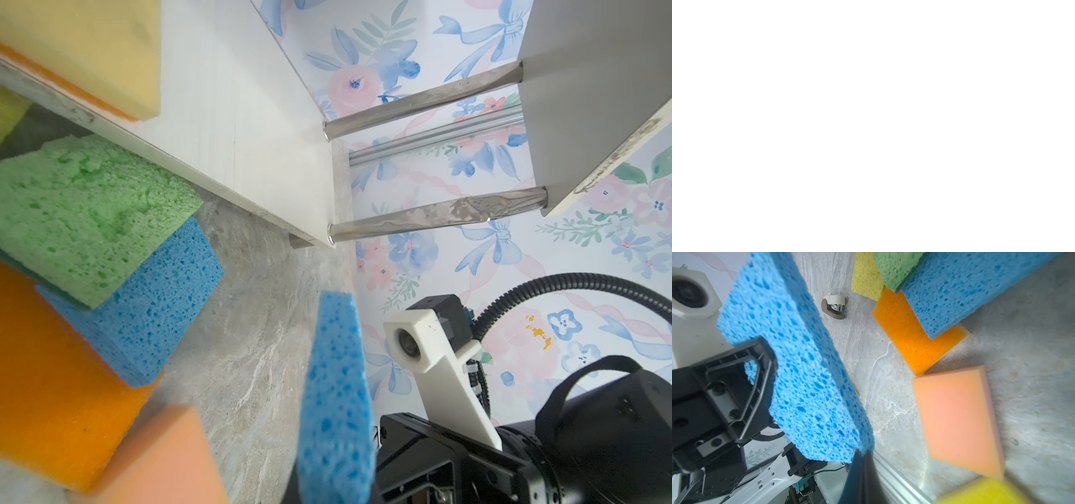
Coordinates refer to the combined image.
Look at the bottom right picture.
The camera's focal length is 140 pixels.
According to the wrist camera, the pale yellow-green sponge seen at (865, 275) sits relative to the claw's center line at 0.122 m up.
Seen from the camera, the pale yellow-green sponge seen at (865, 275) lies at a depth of 0.221 m.
